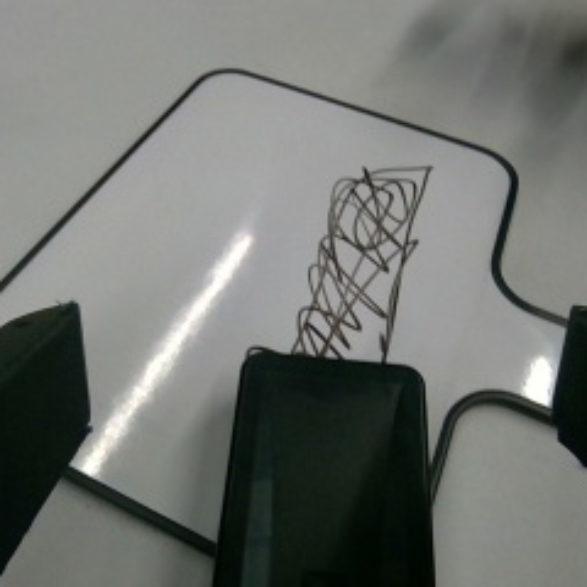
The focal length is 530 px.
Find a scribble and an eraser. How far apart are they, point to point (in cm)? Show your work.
Scribble: pixel (368, 245), depth ≈ 21.2 cm
Eraser: pixel (324, 478), depth ≈ 12.7 cm
Gap across the image ≈ 6.8 cm
Depth gap = 21.2 - 12.7 = 8.5 cm
Distance = sqrt(gap across the image^2 + depth gap^2) = sqrt(6.8^2 + 8.5^2) = 10.9 cm
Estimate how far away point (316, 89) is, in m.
0.277
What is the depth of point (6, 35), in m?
0.292
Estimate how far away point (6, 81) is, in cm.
26.8
